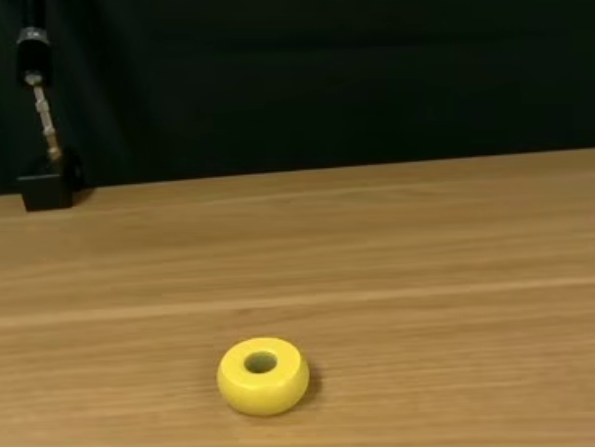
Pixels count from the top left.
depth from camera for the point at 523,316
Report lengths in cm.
38.6

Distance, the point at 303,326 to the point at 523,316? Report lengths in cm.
13.4

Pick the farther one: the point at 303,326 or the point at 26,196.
point at 26,196

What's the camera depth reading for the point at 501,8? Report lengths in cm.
65.9

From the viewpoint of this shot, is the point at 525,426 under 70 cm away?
yes

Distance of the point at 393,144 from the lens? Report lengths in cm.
71.7

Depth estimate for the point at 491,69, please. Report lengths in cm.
68.4

